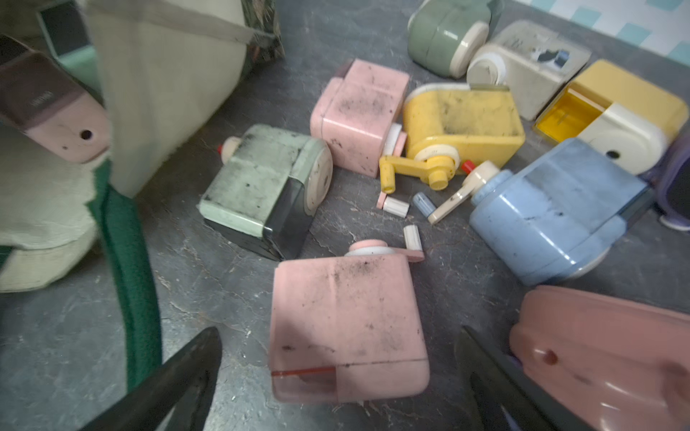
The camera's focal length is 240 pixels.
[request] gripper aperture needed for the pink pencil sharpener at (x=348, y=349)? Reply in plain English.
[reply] It's about 2.9in across.
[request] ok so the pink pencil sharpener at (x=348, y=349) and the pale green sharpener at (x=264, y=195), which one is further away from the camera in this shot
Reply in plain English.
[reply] The farther one is the pale green sharpener.
